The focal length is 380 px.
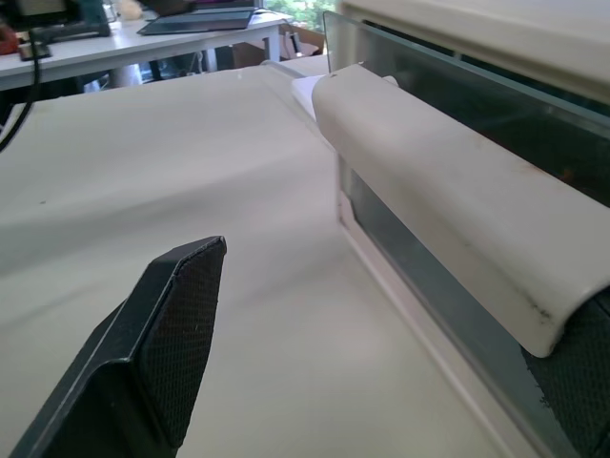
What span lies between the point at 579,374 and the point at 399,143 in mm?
70

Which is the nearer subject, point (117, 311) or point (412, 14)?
point (117, 311)

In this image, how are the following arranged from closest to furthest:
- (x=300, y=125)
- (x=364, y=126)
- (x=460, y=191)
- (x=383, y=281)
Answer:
(x=460, y=191), (x=364, y=126), (x=383, y=281), (x=300, y=125)

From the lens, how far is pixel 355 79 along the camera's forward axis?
14.9 cm

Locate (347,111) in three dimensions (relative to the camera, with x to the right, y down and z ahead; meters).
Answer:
(0.017, -0.042, 0.134)

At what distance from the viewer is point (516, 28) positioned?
105 millimetres

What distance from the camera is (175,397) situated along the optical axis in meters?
0.068

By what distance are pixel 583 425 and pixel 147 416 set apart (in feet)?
0.256

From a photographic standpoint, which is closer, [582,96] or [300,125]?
[582,96]

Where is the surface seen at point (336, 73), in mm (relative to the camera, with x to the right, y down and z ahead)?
(16, -67, 162)

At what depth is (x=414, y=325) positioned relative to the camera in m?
0.248

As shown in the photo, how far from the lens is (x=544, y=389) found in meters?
0.076

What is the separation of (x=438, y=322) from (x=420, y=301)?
0.060 feet

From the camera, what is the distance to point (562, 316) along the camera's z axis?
0.066 meters

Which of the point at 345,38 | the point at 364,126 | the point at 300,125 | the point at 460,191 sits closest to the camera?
the point at 460,191

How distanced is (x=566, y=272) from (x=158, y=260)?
3.11 inches

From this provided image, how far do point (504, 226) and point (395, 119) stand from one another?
0.054 m

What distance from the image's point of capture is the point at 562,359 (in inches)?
2.78

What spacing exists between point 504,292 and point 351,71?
0.114 metres

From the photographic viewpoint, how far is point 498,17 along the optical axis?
4.30 inches

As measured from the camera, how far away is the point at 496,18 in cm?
10.9

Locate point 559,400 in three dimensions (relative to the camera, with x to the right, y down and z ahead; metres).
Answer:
(0.050, 0.033, 0.072)

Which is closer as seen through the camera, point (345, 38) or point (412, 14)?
point (412, 14)
